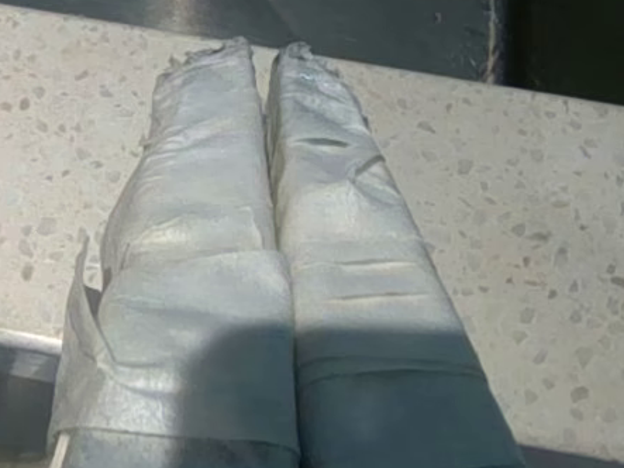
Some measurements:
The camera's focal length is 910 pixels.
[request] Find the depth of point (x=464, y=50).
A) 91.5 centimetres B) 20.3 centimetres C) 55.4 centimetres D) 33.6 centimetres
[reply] C
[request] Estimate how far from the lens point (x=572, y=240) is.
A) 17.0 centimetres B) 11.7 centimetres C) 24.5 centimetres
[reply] C
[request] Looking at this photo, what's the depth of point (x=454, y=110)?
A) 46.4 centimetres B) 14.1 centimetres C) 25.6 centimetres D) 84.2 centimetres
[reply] C
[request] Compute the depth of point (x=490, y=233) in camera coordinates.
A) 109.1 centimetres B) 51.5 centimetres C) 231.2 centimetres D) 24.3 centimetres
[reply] D
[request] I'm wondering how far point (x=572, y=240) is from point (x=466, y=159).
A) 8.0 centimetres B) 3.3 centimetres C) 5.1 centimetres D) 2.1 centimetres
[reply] B
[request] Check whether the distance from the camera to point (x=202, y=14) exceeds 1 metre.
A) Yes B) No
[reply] B
